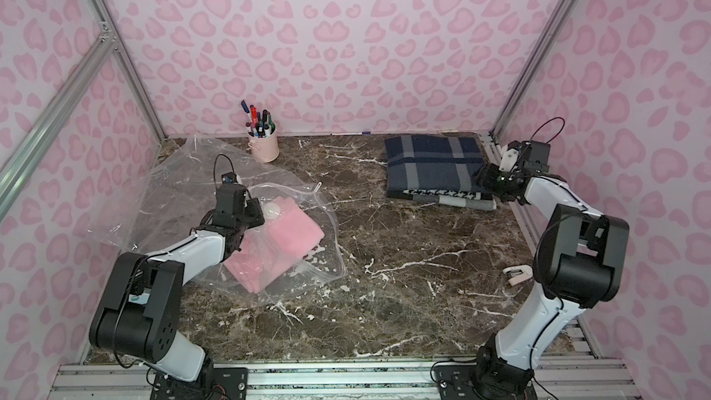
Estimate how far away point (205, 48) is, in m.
1.02
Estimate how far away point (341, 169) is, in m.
1.14
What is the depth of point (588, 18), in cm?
86.5
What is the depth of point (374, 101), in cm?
117.6
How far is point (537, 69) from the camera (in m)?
1.04
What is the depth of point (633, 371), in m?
0.76
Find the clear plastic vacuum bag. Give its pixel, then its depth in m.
(295, 245), 0.957 m
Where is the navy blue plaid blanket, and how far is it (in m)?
(447, 162), 1.037 m
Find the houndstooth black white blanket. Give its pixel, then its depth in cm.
(463, 194), 101.2 cm
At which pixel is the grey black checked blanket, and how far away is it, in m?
(484, 205), 1.010 m
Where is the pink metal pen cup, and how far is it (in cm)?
(266, 150), 112.5 cm
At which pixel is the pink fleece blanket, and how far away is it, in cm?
(288, 234), 97.3 cm
